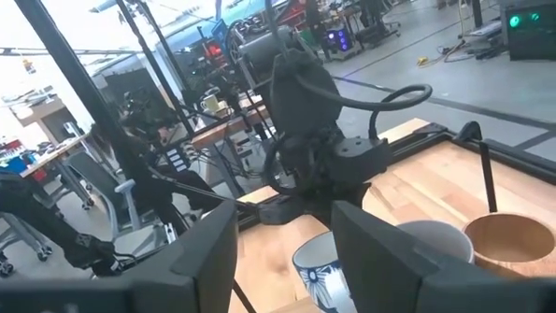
gap between jaw tips and the floral mug near (x=325, y=275), in inches?
Answer:
9.2 inches.
how far left right up down to get on the wooden cup near (x=509, y=237)
Measure in inches.
Answer:
Right: 12.0 inches, down: 6.3 inches.
Range to the wooden cup near (x=509, y=237), in inches?
Answer:
14.9 inches.
